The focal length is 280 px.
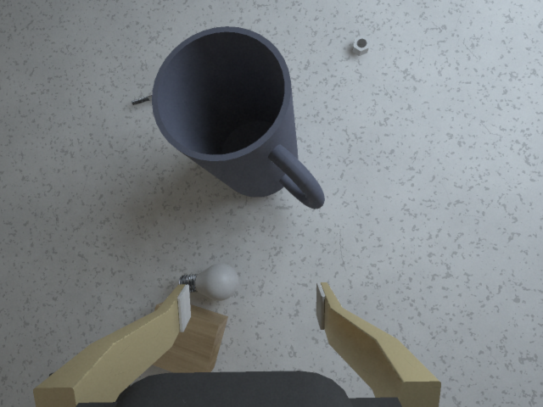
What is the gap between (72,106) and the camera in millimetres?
273

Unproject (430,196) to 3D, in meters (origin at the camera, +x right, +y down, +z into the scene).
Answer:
(0.125, -0.006, 0.221)

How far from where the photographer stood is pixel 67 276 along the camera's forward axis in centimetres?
25.0

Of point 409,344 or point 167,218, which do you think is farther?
point 167,218

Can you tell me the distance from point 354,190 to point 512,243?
0.399 feet

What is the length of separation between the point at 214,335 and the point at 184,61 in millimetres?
179

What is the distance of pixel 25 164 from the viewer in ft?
0.89

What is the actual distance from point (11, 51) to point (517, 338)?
0.52 m

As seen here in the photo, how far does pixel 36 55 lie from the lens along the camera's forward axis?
0.29 meters

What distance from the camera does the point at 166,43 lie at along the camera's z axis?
27.0cm

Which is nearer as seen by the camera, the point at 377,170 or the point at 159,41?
the point at 377,170

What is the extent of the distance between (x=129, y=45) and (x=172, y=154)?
0.12 meters

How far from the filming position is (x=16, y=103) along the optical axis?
0.924 feet

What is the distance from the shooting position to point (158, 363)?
205mm

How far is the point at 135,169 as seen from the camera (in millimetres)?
256

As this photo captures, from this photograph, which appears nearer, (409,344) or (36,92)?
(409,344)

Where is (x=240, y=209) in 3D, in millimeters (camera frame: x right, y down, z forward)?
(-27, 5, 239)
